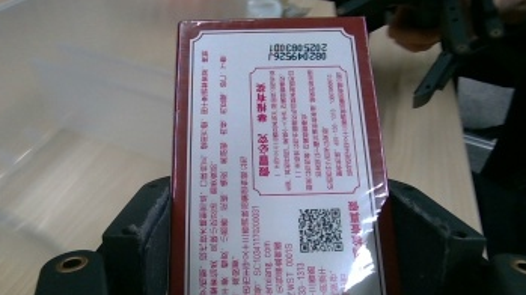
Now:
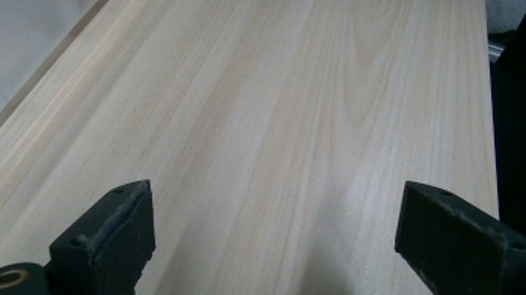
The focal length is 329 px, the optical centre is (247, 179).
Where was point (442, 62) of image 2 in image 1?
[439, 189]
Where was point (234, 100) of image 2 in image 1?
hidden
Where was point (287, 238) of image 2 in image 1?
out of view
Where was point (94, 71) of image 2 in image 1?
hidden
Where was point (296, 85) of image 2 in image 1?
hidden
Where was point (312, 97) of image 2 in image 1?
hidden
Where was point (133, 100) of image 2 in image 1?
hidden
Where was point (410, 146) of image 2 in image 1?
hidden
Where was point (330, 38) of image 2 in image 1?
hidden
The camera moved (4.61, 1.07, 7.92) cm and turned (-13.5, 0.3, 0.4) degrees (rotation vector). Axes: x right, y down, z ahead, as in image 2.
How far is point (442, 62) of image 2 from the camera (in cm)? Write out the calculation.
In image 1: (439, 189)
Lens distortion: small
Without the rotation = (439, 189) rotated by (13.5, -0.3, -0.4) degrees = (441, 109)
Shift in y = 109 - 62 = 47 px
Pixels from centre = 109 - 179 = -70 px
Depth = (focal length * move down - pixels from centre * move ahead) / shift = (329 * 1.07 - (-70) * 7.92) / 47 = (352.03 - (-554.4)) / 47 = 906.43 / 47 = 19.3 cm
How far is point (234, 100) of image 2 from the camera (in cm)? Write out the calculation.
In image 1: hidden, so can't triangulate
Depth by eye: about 15.5 cm
